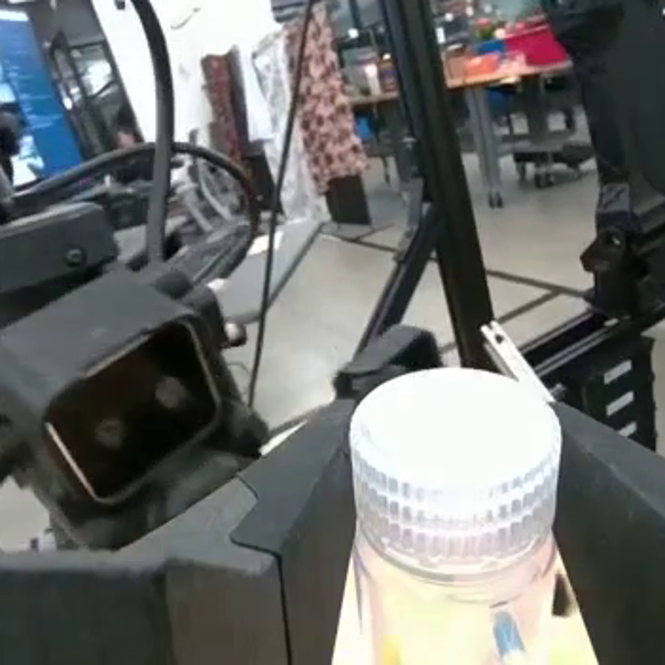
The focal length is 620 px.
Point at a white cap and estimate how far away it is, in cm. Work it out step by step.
Pixel: (451, 429)
Edges: (353, 471), (556, 471)
Size in the image = 556 - 353 = 203 px
Real size ≈ 3.0 cm
Depth = focal length * real size / size in the image = 620 * 3.0 / 203 = 9.2 cm
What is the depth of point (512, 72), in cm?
400.7
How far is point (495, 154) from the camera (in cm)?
453.6
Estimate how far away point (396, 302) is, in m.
0.557
